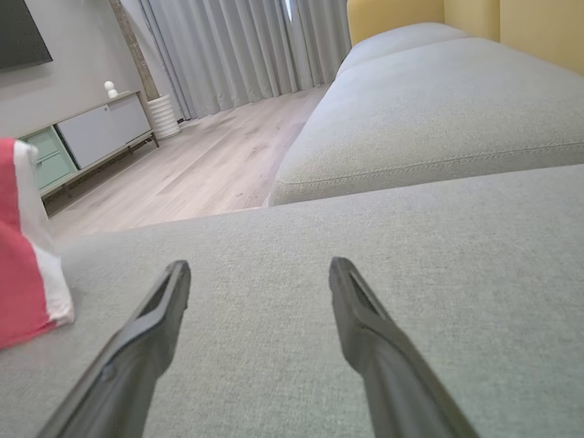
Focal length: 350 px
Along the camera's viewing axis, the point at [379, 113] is 0.67 metres out.
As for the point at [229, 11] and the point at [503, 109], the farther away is the point at [229, 11].
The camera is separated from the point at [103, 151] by 2.37 metres.
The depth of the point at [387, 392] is 0.07 metres.
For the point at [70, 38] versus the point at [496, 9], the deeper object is the point at [70, 38].
